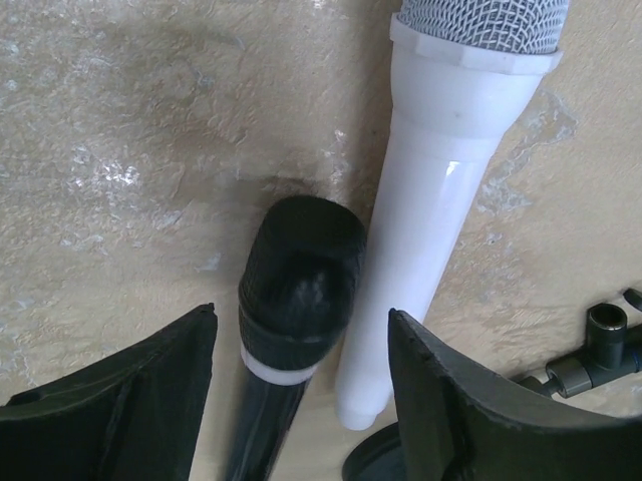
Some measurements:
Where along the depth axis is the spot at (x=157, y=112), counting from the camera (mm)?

~144 millimeters

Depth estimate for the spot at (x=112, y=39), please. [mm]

~129 millimeters

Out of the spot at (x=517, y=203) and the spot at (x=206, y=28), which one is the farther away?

The spot at (x=517, y=203)

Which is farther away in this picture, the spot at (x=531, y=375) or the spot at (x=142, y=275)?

The spot at (x=531, y=375)

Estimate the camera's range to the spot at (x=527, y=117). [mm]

~178 millimeters

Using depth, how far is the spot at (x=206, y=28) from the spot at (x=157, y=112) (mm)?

~32 millimeters

